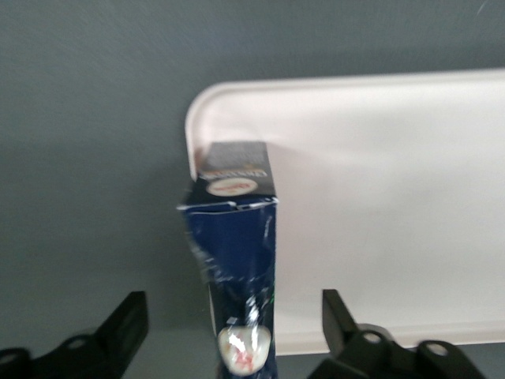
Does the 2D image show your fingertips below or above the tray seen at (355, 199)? In the 2D image, the fingertips are below the tray seen at (355, 199).
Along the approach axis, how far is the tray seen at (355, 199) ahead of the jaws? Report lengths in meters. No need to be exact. About 0.09 m.
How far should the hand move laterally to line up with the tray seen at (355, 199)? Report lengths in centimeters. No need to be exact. It comes to 9 cm to the right.
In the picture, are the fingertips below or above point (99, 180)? The fingertips appear below point (99, 180) in the picture.
